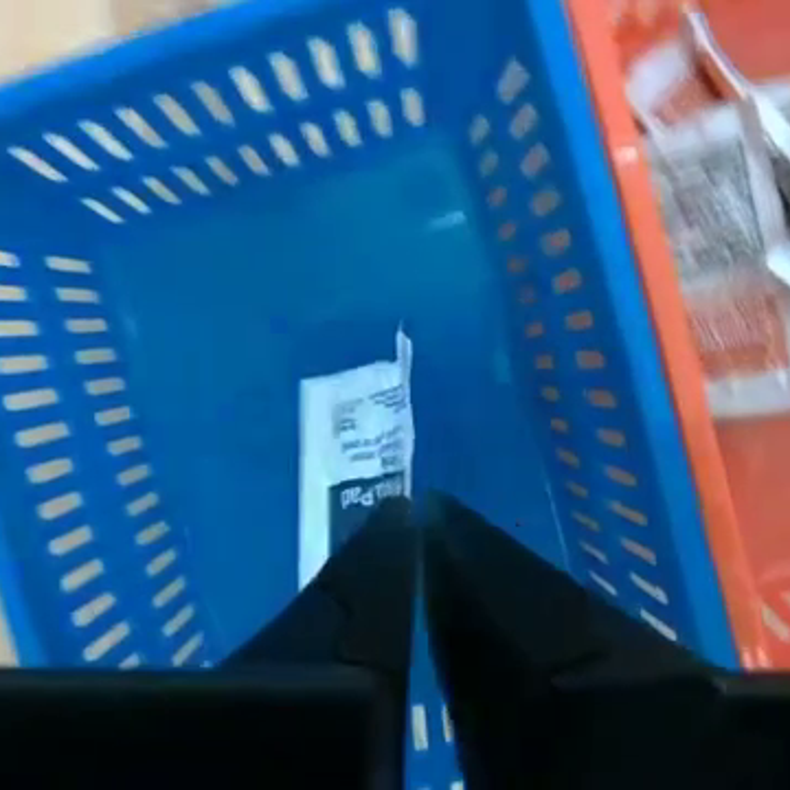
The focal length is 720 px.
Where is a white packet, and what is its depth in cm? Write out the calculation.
Pixel: (723, 211)
Edges: (698, 119), (772, 413)
Span in pixels = sqrt((772 - 698)**2 + (413 - 119)**2) = 303 px
Real span ~ 6.2 cm
Depth = focal length * real span / span in pixels = 720 * 6.2 / 303 = 14.7 cm
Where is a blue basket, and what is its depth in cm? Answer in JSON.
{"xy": [303, 176], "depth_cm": 16.0}
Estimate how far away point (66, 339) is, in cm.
15.0
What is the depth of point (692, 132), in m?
0.14
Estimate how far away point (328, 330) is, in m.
0.17
